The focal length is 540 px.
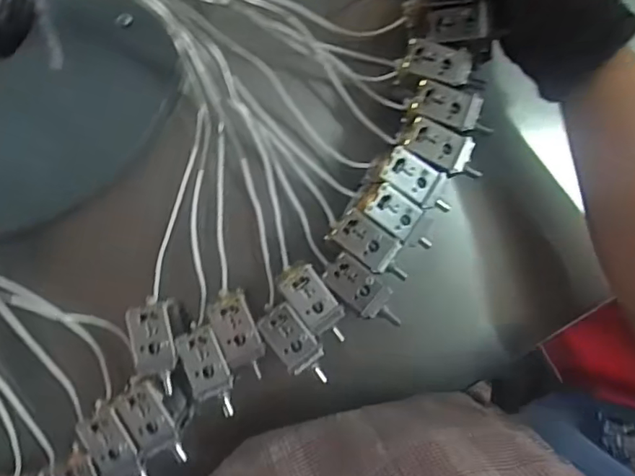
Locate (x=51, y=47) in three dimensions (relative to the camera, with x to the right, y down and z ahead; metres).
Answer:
(-0.176, -0.127, 0.358)

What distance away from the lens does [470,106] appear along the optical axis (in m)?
0.32

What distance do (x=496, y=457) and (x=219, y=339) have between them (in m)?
0.16

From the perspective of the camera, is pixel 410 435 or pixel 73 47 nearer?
pixel 410 435

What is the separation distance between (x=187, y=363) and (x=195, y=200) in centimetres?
10.8

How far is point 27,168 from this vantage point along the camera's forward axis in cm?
35.8

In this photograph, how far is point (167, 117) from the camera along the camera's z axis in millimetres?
373

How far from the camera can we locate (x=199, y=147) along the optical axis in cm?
35.4

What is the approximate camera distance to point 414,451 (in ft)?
0.84

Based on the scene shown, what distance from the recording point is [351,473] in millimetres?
263

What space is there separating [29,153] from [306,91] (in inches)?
7.61

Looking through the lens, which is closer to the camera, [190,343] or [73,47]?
[190,343]

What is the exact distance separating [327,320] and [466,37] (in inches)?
7.45

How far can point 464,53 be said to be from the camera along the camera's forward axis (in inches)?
12.87

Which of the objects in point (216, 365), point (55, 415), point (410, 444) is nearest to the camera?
point (410, 444)

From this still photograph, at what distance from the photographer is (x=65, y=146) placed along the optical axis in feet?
1.19

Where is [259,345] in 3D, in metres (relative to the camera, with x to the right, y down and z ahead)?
(-0.033, 0.061, 0.309)

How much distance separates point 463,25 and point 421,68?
38 millimetres

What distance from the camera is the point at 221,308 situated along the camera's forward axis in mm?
307

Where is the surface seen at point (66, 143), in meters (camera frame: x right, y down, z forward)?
(-0.168, -0.064, 0.362)

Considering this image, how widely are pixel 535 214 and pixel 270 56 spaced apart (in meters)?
0.23

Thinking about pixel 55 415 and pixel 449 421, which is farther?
pixel 55 415

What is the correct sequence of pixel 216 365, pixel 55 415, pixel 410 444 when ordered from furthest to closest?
pixel 55 415, pixel 216 365, pixel 410 444
